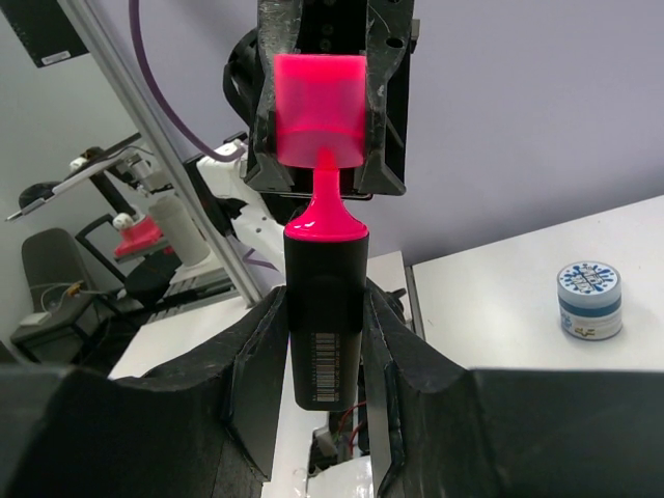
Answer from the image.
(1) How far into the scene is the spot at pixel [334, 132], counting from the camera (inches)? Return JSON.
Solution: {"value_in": 4.6}
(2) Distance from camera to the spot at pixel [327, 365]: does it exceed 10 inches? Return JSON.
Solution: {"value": false}
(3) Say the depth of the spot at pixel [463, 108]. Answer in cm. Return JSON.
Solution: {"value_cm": 64.1}
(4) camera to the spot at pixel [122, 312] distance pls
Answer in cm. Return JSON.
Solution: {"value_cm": 262.2}
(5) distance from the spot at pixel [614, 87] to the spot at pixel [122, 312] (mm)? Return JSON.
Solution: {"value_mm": 2800}
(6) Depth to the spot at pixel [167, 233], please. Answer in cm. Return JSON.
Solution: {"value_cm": 105.2}
